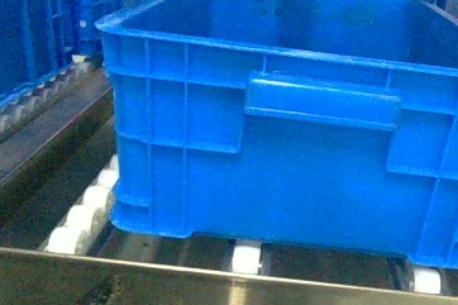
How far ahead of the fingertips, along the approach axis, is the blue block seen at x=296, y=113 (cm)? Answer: About 23.4 centimeters.
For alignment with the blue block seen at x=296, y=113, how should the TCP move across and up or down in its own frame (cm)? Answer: 0.6 centimeters left and 5.3 centimeters down.
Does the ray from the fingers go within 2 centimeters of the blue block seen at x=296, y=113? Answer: no
